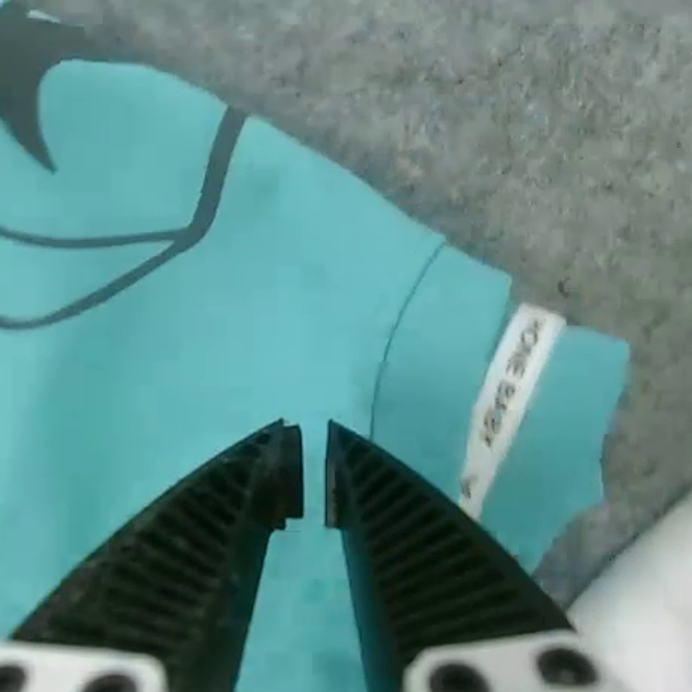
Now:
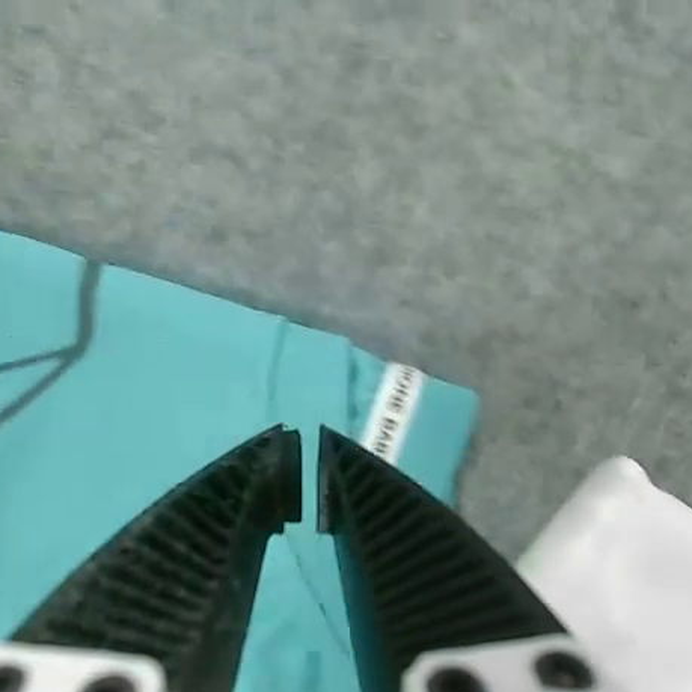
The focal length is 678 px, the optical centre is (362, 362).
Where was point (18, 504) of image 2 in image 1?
[113, 400]
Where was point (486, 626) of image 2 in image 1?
on the gripper
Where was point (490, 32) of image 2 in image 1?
out of view
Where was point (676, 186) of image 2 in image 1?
out of view
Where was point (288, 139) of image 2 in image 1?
out of view
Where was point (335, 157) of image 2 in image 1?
out of view
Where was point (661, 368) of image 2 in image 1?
out of view
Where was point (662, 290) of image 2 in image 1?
out of view
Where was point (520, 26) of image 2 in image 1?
out of view
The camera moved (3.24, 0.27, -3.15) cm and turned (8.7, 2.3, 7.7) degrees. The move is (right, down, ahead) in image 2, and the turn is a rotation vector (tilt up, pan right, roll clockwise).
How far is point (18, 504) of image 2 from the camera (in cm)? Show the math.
Same point in image 1: (113, 400)
Lens distortion: small
With the camera's turn undone = (113, 400) rotated by (-8.7, -2.3, -7.7) degrees = (90, 543)
Parallax in x = 90 - 18 = 72 px
Pixels from centre = 90 - 362 = -272 px
Depth = (focal length × move right - pixels from centre × move ahead) / parallax = (678 × 3.24 - (-272) × (-3.15)) / 72 = (2196.72 - 856.8) / 72 = 1339.92 / 72 = 18.6 cm
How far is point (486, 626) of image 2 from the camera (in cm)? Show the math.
Same point in image 1: it moves with the camera, so can't triangulate
Depth ≈ 8.5 cm
